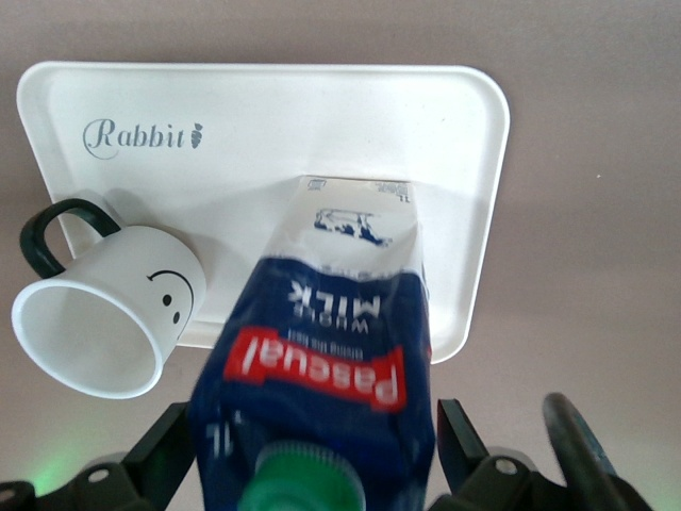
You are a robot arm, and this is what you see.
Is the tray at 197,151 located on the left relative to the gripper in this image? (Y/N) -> Y.
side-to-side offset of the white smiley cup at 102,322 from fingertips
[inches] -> Left by 6.4 in.
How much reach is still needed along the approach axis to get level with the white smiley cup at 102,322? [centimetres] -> 13.5 cm.
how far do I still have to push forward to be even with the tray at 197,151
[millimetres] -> 126 mm.
